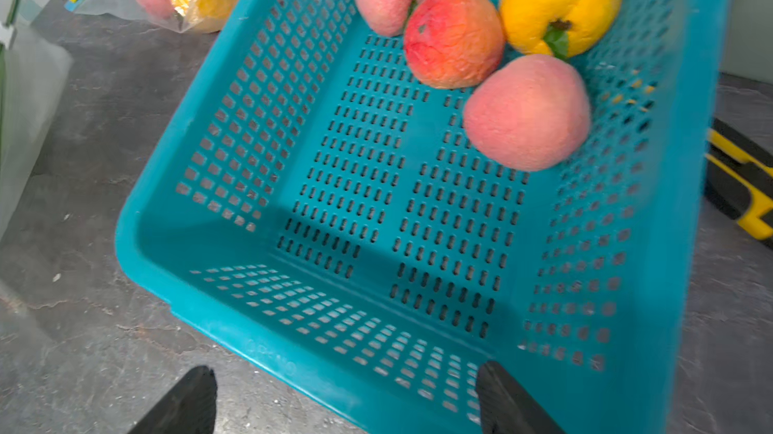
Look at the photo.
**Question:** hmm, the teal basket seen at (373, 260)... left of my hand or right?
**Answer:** right

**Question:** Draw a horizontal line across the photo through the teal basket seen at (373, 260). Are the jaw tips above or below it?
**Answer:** below

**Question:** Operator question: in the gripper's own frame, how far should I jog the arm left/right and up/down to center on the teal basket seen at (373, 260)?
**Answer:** 2.1 cm to the right, then 7.0 cm down

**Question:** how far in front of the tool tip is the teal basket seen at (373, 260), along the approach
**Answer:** 15.4 cm

